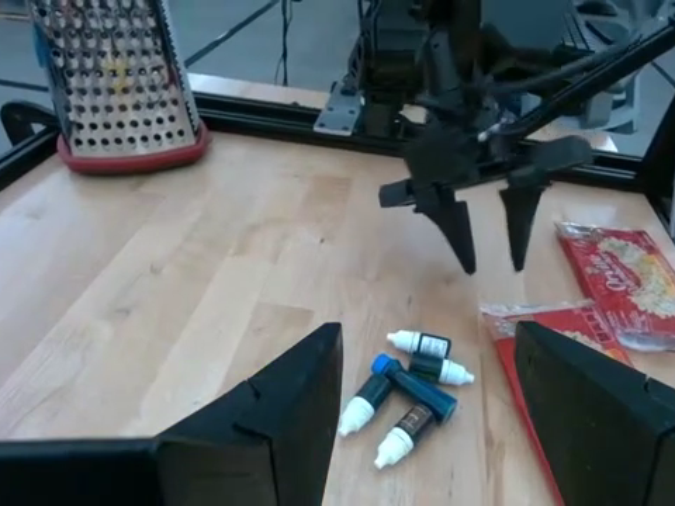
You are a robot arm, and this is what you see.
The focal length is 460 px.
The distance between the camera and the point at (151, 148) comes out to 52.1 centimetres.
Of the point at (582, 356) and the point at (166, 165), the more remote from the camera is the point at (166, 165).
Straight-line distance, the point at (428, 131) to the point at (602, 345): 21.9 centimetres.
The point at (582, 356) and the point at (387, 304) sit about 31.5 centimetres from each other.
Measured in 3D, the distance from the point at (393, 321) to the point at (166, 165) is 32.5 centimetres.
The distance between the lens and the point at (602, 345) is 34.0 centimetres.
